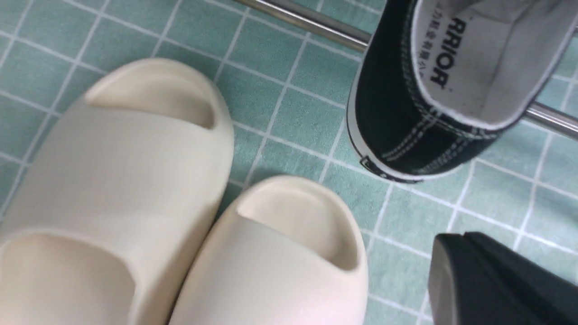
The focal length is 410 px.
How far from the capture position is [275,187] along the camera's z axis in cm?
26.2

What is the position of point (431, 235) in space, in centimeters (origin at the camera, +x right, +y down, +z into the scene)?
(9.3, 4.6, 28.4)

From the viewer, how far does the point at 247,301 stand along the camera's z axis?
8.09 inches

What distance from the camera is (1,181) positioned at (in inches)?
10.83

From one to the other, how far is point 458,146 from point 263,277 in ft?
0.39

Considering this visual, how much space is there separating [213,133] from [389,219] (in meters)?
0.13

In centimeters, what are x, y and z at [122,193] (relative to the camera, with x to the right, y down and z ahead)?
(-8.8, 1.2, 20.7)

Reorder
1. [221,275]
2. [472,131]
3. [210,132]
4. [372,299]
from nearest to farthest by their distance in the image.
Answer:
[472,131] → [221,275] → [210,132] → [372,299]

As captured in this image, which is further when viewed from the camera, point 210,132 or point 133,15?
point 133,15

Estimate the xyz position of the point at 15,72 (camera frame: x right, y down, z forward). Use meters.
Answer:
(-0.196, -0.068, 0.286)

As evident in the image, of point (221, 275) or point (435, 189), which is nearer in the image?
point (221, 275)

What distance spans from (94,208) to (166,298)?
0.228ft

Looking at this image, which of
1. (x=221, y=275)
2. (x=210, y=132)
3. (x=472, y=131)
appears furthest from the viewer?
(x=210, y=132)

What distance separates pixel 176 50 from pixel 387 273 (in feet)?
0.70

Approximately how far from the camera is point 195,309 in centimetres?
20.5

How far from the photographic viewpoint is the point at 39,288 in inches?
9.83

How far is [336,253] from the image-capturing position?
262 millimetres

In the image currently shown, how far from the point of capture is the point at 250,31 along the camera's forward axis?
29.8 cm

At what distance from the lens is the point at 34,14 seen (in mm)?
292

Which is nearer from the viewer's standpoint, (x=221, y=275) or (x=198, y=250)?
(x=221, y=275)

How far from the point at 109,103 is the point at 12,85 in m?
0.09

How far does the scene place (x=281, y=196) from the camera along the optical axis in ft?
0.87

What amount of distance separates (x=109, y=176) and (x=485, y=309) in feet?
0.61
